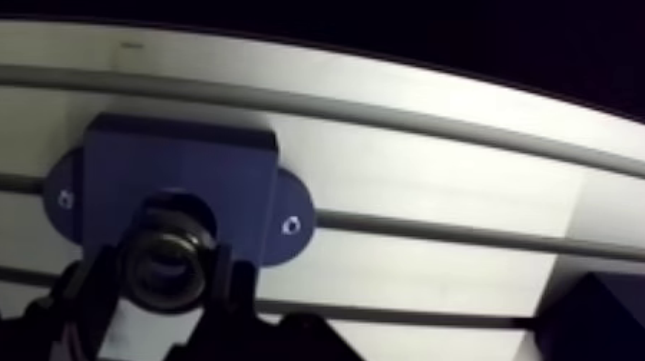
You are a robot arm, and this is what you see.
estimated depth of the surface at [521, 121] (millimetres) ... 242
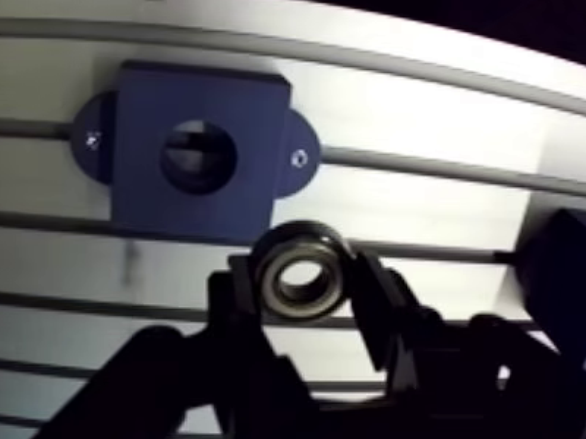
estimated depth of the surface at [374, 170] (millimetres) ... 291
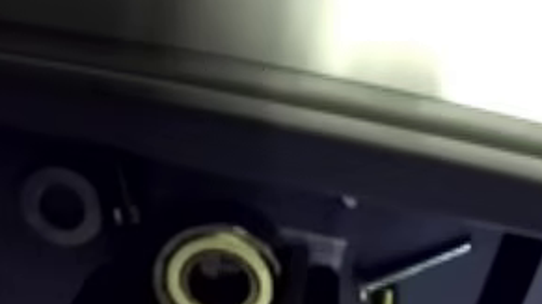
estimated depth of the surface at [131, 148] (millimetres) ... 150
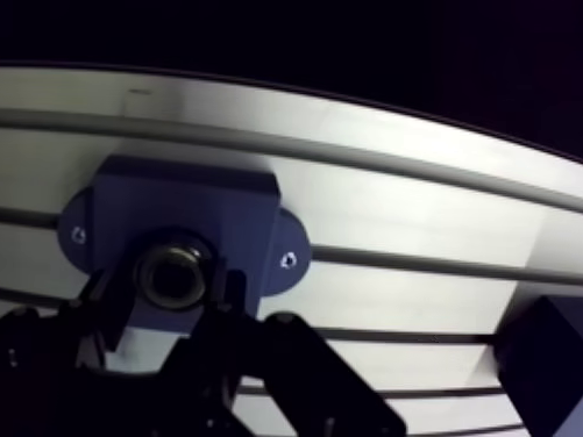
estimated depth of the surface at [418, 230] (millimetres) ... 220
